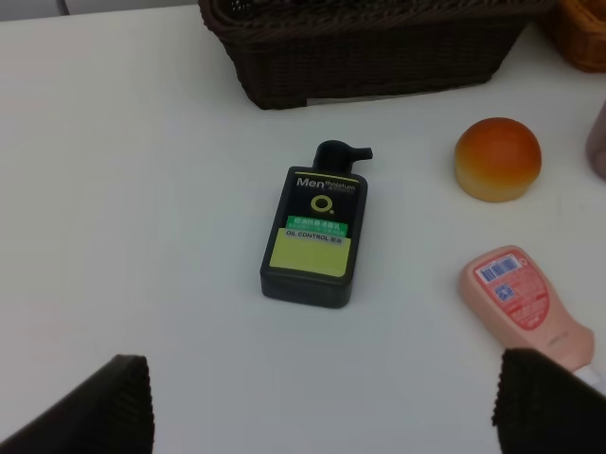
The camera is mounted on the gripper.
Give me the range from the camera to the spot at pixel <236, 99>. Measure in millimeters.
545 millimeters.
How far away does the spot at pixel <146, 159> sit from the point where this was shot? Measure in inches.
I'd say 19.6 inches.
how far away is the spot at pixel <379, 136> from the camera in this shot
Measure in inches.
Around 20.3 inches.
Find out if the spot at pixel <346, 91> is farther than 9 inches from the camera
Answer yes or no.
Yes.
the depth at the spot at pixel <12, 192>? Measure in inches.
Estimated at 18.6 inches.
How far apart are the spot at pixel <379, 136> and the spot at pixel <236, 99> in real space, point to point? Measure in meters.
The distance is about 0.140 meters.
